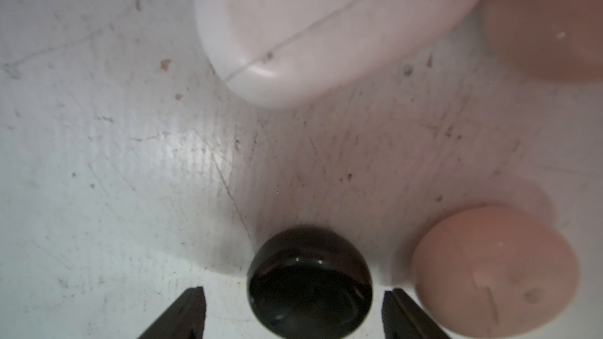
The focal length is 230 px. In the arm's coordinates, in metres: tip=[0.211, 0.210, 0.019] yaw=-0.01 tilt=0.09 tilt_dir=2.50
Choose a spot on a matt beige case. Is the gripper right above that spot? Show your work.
Matt beige case: pixel (494, 272)
Spot straight below the gripper: (300, 302)
Gap right in the picture ≈ 0.063 m
Gap up in the picture ≈ 0.027 m
Picture right, in the arm's axes = (cos(yaw), sin(yaw)) = (cos(-0.01), sin(-0.01)) = (1.000, -0.010)
Picture up, in the arm's axes = (-sin(yaw), cos(yaw)) = (0.010, 1.000)
Move = gap right * picture right + gap up * picture up = 0.063 * (1.000, -0.010) + 0.027 * (0.010, 1.000) = (0.063, 0.026) m
Target = tip + move = (0.211, 0.210) + (0.063, 0.026) = (0.274, 0.236) m
Length of the move = sqrt(0.063^2 + 0.026^2) = 0.068 m
Lined up (within 0.02 m)? 0.068 >= 0.02, so no
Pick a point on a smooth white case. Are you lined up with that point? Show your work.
Smooth white case: pixel (329, 26)
Spot straight below the gripper: (300, 302)
Gap right in the picture ≈ 0.006 m
Gap up in the picture ≈ 0.090 m
Picture right, in the arm's axes = (cos(yaw), sin(yaw)) = (cos(-0.01), sin(-0.01)) = (1.000, -0.010)
Picture up, in the arm's axes = (-sin(yaw), cos(yaw)) = (0.010, 1.000)
Move = gap right * picture right + gap up * picture up = 0.006 * (1.000, -0.010) + 0.090 * (0.010, 1.000) = (0.007, 0.090) m
Target = tip + move = (0.211, 0.210) + (0.007, 0.090) = (0.218, 0.300) m
Length of the move = sqrt(0.007^2 + 0.090^2) = 0.090 m
Lined up (within 0.02 m)? 0.090 >= 0.02, so no
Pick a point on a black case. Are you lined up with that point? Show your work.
Black case: pixel (310, 286)
Spot straight below the gripper: (300, 302)
Gap right in the picture ≈ 0.004 m
Gap up in the picture ≈ 0.015 m
Picture right, in the arm's axes = (cos(yaw), sin(yaw)) = (cos(-0.01), sin(-0.01)) = (1.000, -0.010)
Picture up, in the arm's axes = (-sin(yaw), cos(yaw)) = (0.010, 1.000)
Move = gap right * picture right + gap up * picture up = 0.004 * (1.000, -0.010) + 0.015 * (0.010, 1.000) = (0.004, 0.015) m
Target = tip + move = (0.211, 0.210) + (0.004, 0.015) = (0.215, 0.225) m
Length of the move = sqrt(0.004^2 + 0.015^2) = 0.016 m
Lined up (within 0.02 m)? 0.016 < 0.02, so yes
